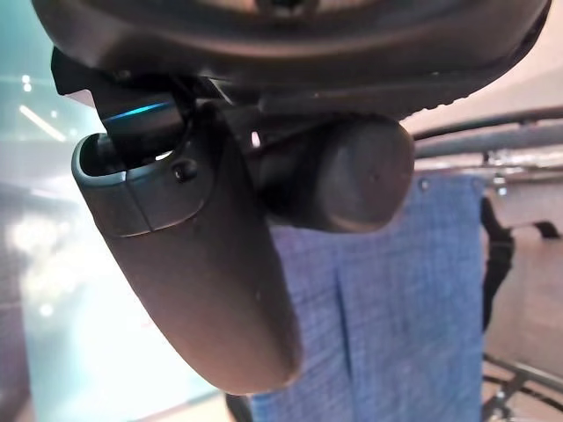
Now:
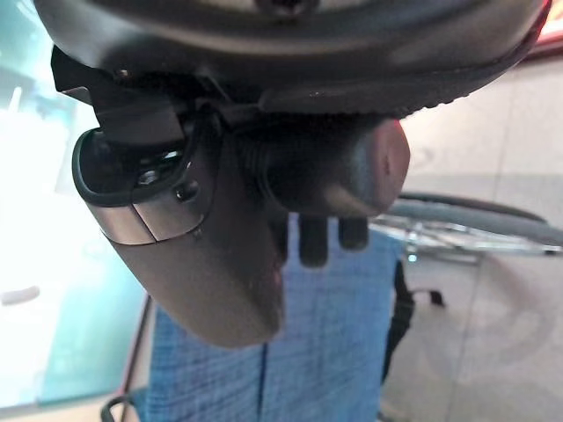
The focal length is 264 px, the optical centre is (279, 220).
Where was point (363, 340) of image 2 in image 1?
[449, 294]
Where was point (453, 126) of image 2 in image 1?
hidden
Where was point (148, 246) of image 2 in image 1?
on the gripper
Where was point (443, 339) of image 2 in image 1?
out of view
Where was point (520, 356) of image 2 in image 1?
out of view
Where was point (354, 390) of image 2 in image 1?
[451, 347]
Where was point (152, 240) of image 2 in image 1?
on the gripper
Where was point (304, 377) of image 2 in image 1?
[387, 341]
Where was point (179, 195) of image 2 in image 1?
on the gripper
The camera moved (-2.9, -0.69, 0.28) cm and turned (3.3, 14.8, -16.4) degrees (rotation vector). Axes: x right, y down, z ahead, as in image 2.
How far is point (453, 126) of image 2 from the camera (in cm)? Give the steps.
Same point in image 1: hidden, so can't triangulate
Depth ≈ 76.4 cm
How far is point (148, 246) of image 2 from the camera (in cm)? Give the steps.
Same point in image 1: it moves with the camera, so can't triangulate
Depth ≈ 6.3 cm
